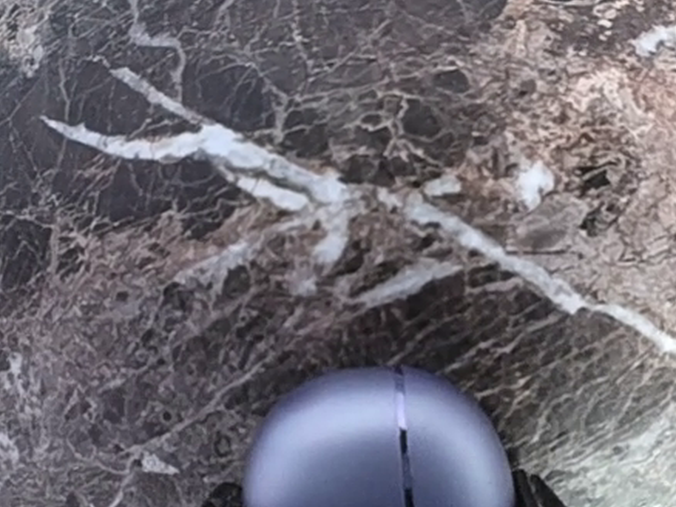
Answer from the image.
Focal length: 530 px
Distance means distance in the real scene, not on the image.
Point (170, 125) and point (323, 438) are 73 millimeters apart.
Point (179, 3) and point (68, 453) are 110 millimeters apart.
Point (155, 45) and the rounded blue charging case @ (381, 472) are 102 millimeters apart.
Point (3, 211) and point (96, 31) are 51 millimeters apart.
